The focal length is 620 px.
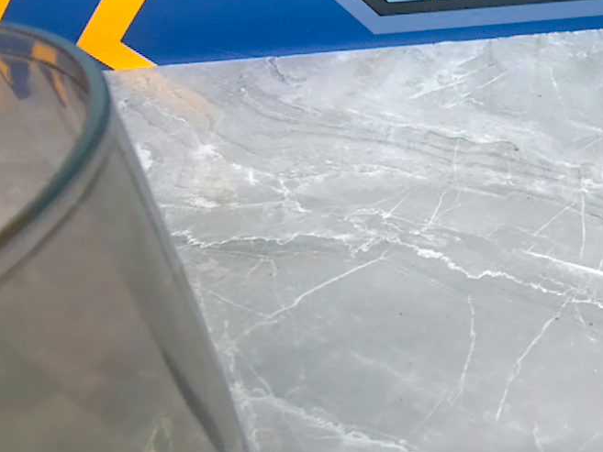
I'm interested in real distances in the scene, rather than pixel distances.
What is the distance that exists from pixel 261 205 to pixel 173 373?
0.691ft

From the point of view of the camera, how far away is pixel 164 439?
11.4 centimetres

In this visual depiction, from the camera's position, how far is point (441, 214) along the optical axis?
28.7cm

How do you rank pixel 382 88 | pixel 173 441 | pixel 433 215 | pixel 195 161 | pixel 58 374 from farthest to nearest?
1. pixel 382 88
2. pixel 195 161
3. pixel 433 215
4. pixel 173 441
5. pixel 58 374

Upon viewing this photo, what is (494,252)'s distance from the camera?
260 millimetres

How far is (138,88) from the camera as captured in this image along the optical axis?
43.1cm

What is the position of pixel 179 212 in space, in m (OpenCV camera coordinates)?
(-0.052, -0.004, 0.329)

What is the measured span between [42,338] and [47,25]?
1.410ft

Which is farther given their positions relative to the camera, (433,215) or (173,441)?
(433,215)

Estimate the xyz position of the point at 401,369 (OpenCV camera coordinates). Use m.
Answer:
(0.037, 0.050, 0.228)

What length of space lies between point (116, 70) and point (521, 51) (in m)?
0.274

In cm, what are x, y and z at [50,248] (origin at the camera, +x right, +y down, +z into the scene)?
(-2.7, 0.3, 8.4)

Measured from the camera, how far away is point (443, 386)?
21.7cm

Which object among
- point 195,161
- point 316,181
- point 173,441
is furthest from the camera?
point 195,161

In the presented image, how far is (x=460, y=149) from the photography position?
1.059 feet

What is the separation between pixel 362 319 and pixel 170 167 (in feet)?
0.496

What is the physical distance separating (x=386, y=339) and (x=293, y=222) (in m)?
0.086

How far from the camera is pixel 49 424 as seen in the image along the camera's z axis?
0.092 meters

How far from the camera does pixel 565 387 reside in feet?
0.661

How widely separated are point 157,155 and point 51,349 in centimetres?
29.0

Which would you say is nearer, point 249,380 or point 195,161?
point 249,380

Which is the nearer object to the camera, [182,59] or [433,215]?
[433,215]

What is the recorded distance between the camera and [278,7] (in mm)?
449
